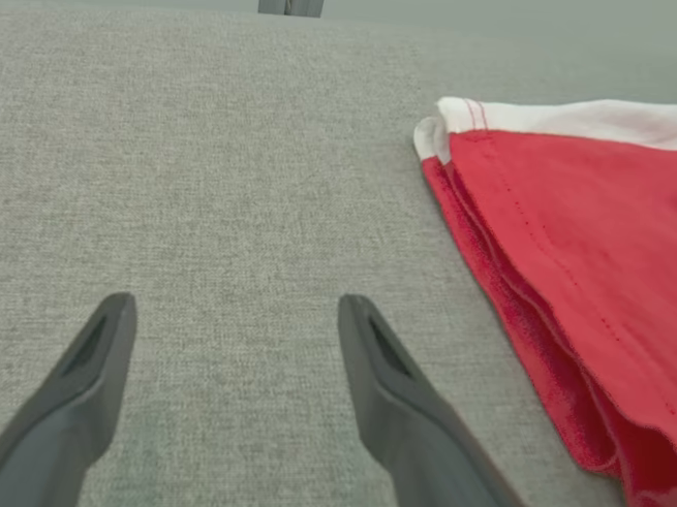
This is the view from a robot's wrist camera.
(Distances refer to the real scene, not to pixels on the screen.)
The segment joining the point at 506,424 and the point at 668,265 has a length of 9 centimeters.
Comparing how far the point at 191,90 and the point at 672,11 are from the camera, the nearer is the point at 191,90.
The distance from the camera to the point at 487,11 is 68 centimeters.
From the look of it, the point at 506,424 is 14 centimeters from the camera.
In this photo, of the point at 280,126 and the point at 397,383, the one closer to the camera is the point at 397,383.
